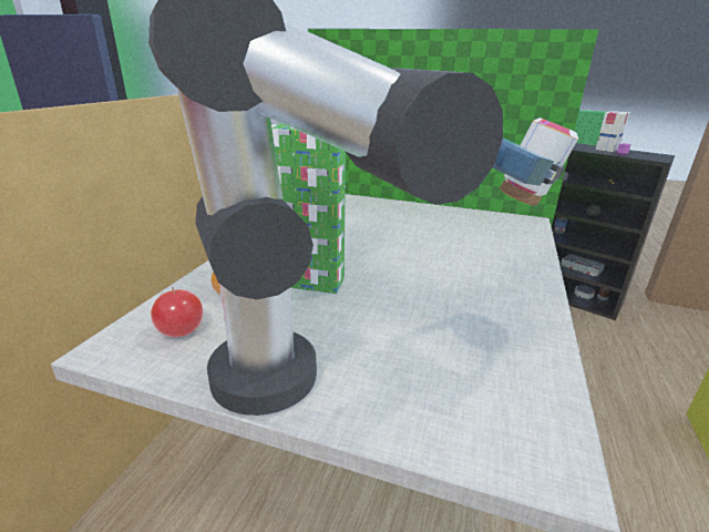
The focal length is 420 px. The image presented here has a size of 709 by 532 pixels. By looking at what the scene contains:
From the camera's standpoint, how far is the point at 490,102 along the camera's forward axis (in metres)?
0.332

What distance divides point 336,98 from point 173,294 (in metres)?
0.396

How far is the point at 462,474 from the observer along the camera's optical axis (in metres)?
0.423

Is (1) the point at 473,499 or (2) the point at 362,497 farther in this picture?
(2) the point at 362,497

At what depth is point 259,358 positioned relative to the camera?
0.482m

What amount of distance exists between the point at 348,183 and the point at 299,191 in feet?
1.990

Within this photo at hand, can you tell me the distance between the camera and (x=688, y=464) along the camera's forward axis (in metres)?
1.242

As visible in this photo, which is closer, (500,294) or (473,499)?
(473,499)

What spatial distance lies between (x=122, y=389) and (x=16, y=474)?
61.4 centimetres

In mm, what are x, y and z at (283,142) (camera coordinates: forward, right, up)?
(643, -108, 187)

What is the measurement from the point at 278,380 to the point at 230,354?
0.065 m

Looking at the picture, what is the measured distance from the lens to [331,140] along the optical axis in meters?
0.367

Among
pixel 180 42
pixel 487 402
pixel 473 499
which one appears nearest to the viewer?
pixel 180 42

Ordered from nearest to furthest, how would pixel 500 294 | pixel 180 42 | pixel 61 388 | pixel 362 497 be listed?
1. pixel 180 42
2. pixel 500 294
3. pixel 61 388
4. pixel 362 497

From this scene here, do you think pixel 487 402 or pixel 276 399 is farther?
pixel 487 402

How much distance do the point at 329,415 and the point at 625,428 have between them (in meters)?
1.298

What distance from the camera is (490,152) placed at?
1.157 feet

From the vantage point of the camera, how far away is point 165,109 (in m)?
1.118

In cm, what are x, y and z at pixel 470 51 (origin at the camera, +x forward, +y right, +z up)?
(102.0, 27.8, 51.5)

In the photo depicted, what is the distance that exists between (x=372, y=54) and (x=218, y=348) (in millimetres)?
879

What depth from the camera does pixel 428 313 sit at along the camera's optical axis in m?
0.691

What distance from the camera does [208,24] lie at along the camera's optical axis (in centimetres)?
31.6

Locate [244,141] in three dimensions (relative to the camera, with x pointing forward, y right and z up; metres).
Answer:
(0.377, -0.098, 0.111)
